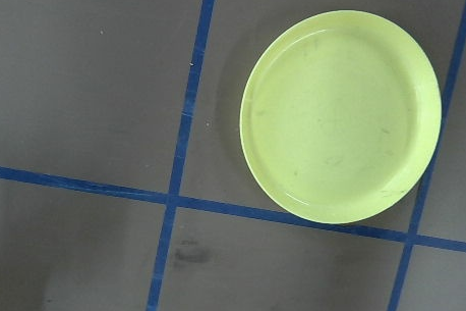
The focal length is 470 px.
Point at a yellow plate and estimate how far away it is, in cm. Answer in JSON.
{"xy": [341, 107], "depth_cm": 42.6}
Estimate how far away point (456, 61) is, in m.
0.435
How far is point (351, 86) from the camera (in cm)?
42.4
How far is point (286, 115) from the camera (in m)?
0.421
